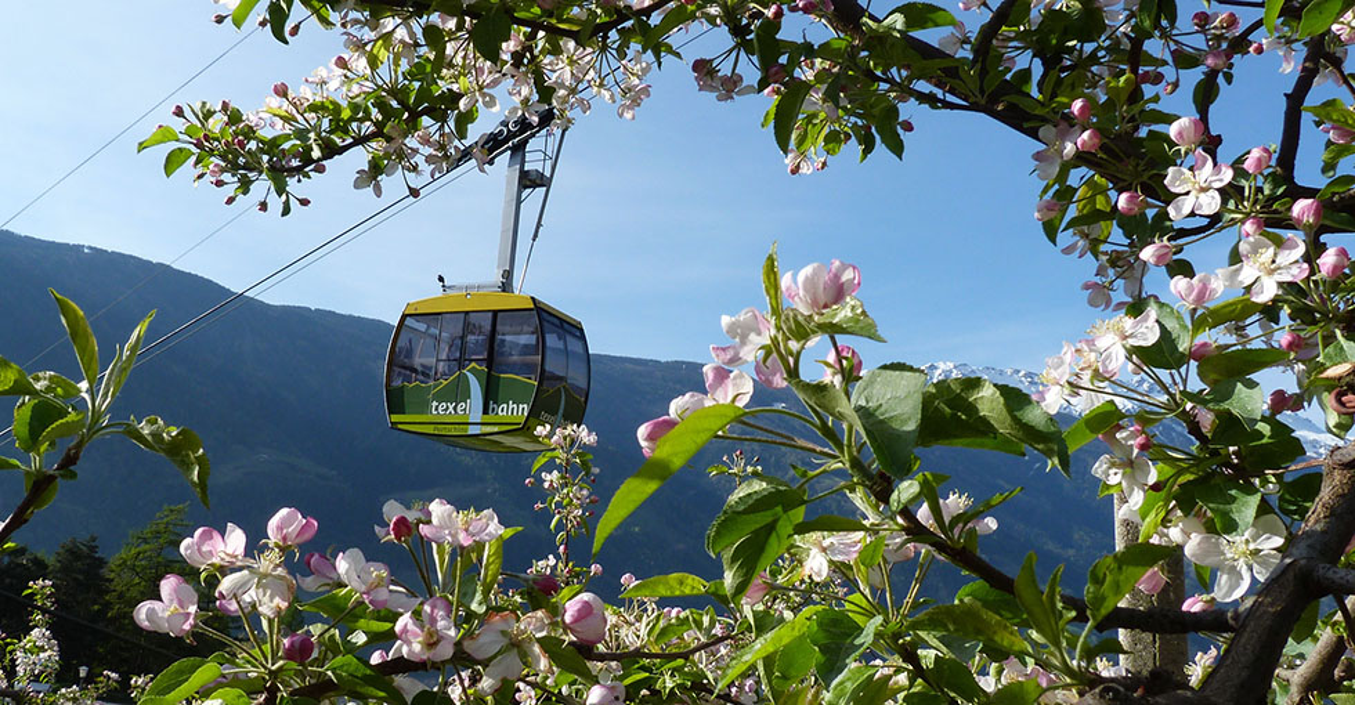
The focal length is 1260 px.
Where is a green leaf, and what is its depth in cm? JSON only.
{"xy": [664, 465], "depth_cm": 52.4}
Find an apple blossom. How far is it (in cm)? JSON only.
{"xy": [1239, 556], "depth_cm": 56.3}
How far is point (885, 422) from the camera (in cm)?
51.9
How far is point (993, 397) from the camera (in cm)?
52.6
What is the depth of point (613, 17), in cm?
66.3
